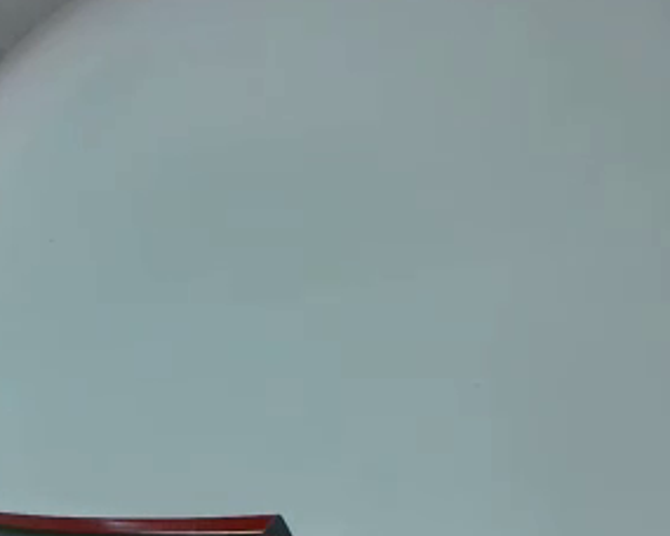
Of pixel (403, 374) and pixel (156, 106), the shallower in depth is pixel (403, 374).
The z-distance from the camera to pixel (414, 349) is 17 cm.
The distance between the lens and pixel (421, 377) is 16 cm.
